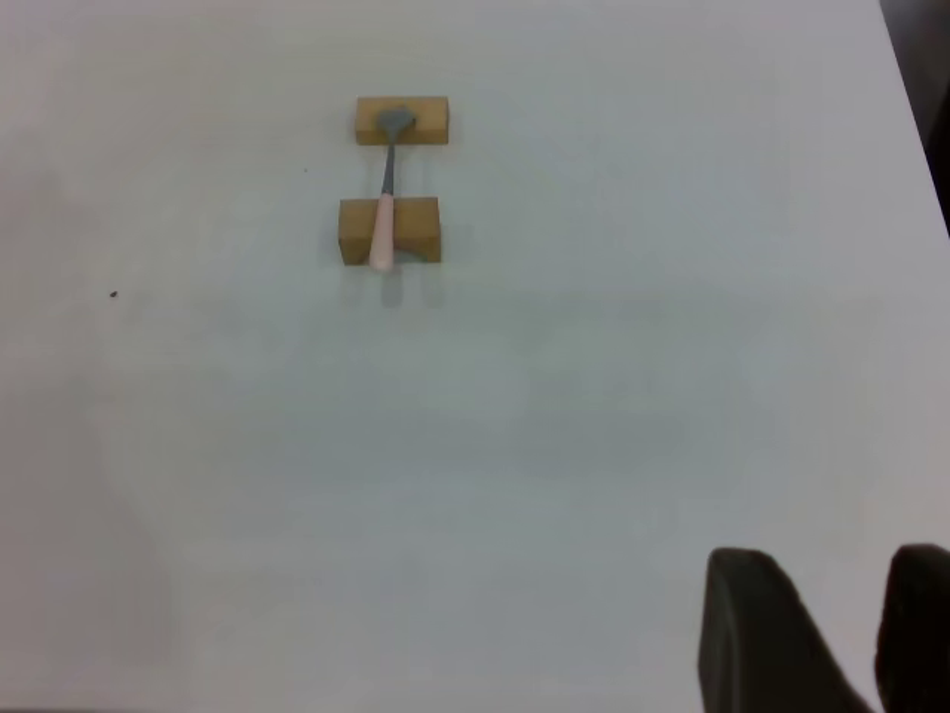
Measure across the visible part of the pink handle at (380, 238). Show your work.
True size ~ 4.8 cm
Opposite edges: (380, 271), (382, 195)
Size in pixels = sqrt((382 - 380)**2 + (271 - 195)**2) = 76 px
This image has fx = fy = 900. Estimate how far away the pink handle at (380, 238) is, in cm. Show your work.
Distance = focal length * true size / size in pixels = 900 * 4.8 / 76 = 56.8 cm
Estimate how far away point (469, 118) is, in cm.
63.2
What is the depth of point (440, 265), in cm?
57.1
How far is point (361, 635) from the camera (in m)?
0.458
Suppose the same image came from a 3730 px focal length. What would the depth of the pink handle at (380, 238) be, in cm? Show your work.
Distance = focal length * true size / size in pixels = 3730 * 4.8 / 76 = 235.6 cm
